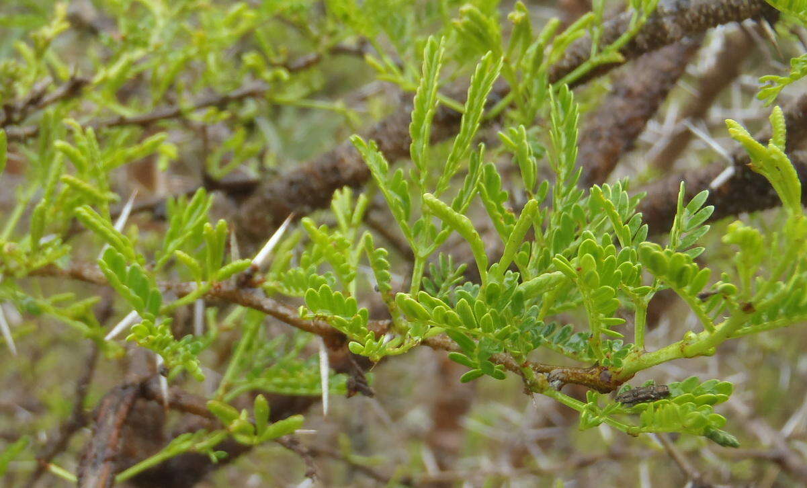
<question>How far off is the white thorn at column 324, row 376 from whoever took this picture (metres)? Tell me briefly.</question>
<answer>0.204 m, roughly.</answer>
<question>Depth comparison between the brown branch at column 328, row 331 and the green stem at column 685, row 347: which is farther? Tell me briefly.</question>
<answer>I think the brown branch.</answer>
<question>how long is the thing, the white thorn at column 324, row 376
[metres] Tell me briefly.</question>
<answer>My estimate is 0.018 m.</answer>
